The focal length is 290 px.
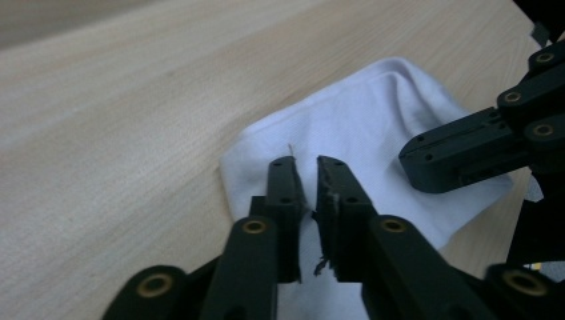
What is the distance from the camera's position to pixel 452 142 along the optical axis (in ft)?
0.382

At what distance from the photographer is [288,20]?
0.168 meters

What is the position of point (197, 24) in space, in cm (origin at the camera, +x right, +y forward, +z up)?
(-4.1, 13.9, 6.6)

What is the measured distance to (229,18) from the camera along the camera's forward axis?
5.87 inches

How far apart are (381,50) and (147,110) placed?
15.7cm

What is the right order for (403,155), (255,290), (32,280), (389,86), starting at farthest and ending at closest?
1. (389,86)
2. (403,155)
3. (32,280)
4. (255,290)

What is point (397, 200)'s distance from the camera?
5.40 inches

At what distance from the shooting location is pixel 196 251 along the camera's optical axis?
102mm

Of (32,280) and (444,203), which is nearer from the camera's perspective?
(32,280)

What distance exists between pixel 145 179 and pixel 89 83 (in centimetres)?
4.3

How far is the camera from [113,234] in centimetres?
9.4

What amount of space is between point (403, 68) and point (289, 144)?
9.5 centimetres

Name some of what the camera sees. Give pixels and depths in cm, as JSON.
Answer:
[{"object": "cloth", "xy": [372, 114], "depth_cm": 15.5}]

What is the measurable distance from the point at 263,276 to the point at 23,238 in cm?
7.9

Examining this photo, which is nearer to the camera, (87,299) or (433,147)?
(87,299)

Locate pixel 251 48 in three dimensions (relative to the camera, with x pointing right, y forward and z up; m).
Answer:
(-0.016, 0.148, 0.057)

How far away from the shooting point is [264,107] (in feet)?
0.452

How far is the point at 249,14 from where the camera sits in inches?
6.16
